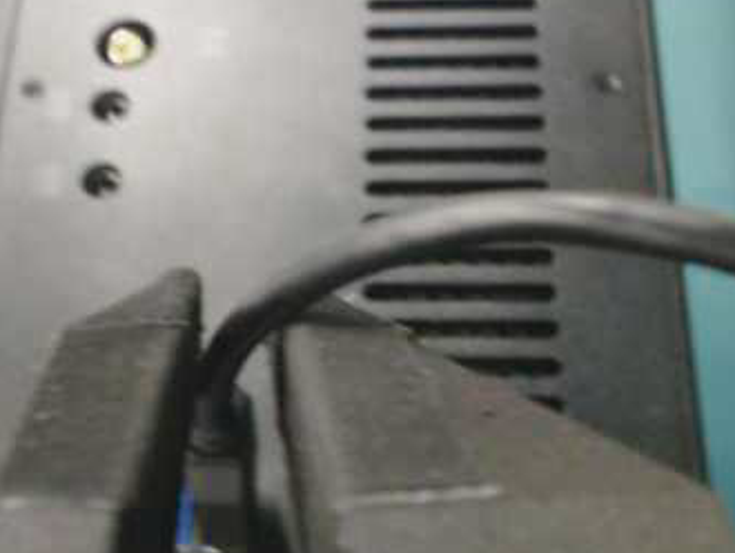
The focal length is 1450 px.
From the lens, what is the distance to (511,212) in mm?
119

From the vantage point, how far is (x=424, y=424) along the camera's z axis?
101 millimetres

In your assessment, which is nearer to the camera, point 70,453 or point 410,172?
point 70,453

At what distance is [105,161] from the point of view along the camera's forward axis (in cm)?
20.6

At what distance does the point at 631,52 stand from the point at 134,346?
0.384 feet

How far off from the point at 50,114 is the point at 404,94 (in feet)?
0.171

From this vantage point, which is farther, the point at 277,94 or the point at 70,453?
the point at 277,94

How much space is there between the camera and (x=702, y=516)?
87mm

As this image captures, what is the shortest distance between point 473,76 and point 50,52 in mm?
63

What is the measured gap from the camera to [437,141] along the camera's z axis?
0.681ft

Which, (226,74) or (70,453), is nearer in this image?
(70,453)

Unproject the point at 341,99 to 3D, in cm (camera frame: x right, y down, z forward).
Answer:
(-0.4, -2.6, 21.1)

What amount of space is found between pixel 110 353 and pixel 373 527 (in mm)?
44

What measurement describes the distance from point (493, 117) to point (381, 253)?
8.9cm

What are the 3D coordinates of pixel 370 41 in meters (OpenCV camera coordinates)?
(0.000, -0.035, 0.217)

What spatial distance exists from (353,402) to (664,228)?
28 millimetres

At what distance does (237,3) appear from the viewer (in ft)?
0.723

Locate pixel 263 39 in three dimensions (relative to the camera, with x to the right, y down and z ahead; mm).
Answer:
(-16, -36, 217)

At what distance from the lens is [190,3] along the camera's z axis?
8.67 inches

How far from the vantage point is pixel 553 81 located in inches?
8.39

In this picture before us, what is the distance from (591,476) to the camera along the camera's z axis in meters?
0.091
